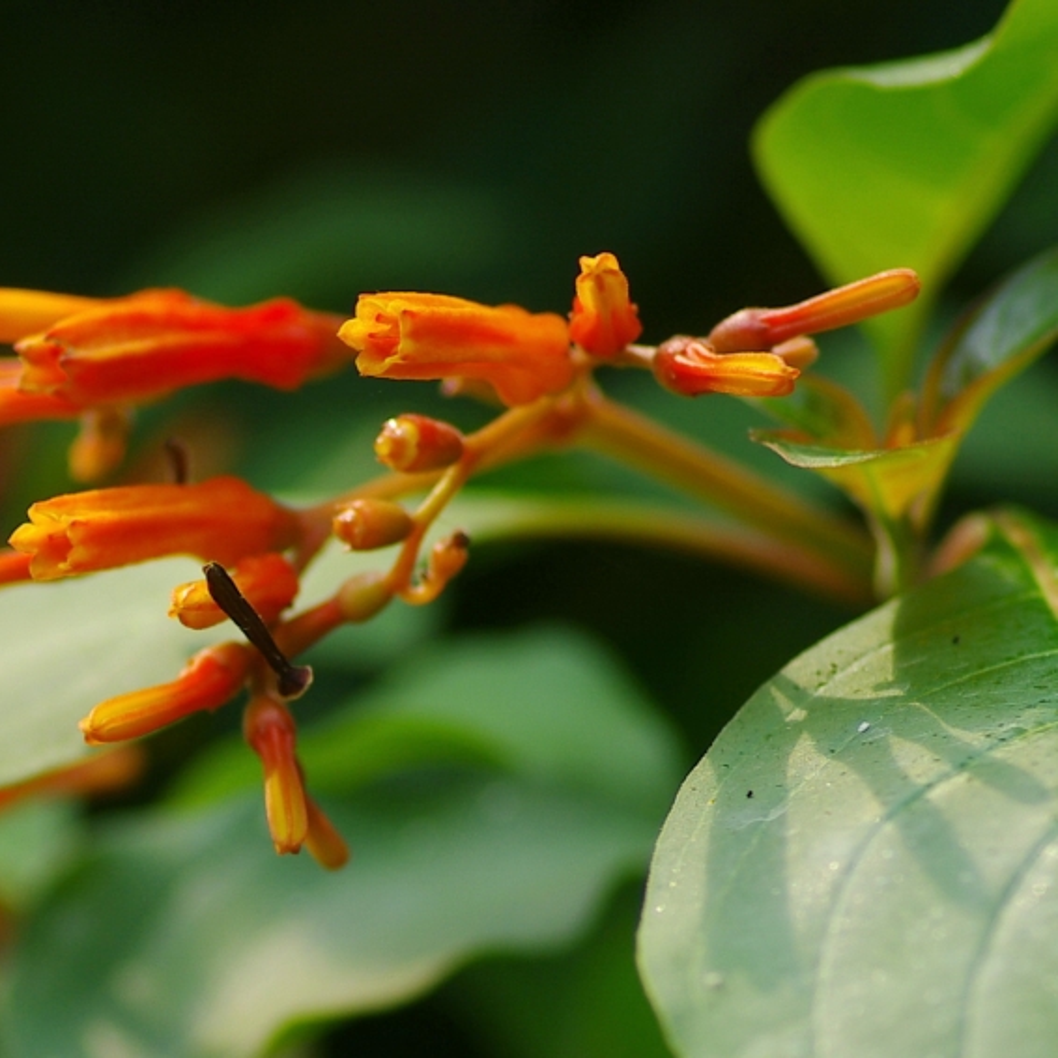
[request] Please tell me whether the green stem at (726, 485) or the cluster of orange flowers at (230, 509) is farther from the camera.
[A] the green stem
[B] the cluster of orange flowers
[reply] A
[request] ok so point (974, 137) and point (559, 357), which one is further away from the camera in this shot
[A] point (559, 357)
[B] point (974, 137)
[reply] B
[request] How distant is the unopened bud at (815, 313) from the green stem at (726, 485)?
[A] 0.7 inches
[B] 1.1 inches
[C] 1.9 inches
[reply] B
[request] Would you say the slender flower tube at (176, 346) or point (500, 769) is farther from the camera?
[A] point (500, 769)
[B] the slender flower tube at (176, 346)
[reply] A
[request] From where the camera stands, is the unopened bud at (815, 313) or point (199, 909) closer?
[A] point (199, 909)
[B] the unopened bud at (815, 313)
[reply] B
